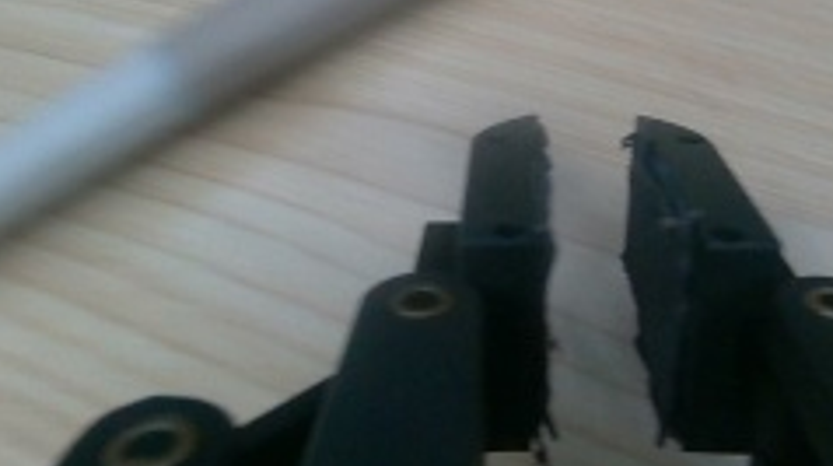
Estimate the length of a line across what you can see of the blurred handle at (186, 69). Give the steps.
True size ≈ 1.7 cm
Edge pixels: (165, 33), (213, 114)
Size in pixels = √((213 - 165)² + (114 - 33)²) = 94 px
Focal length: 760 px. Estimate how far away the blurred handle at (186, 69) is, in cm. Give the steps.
Depth = focal length · true size / size in pixels = 760 · 1.7 / 94 = 13.7 cm
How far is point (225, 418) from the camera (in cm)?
6.1
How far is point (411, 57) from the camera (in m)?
0.153
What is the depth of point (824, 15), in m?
0.156
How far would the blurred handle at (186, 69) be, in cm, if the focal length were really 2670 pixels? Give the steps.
Depth = focal length · true size / size in pixels = 2670 · 1.7 / 94 = 48.3 cm
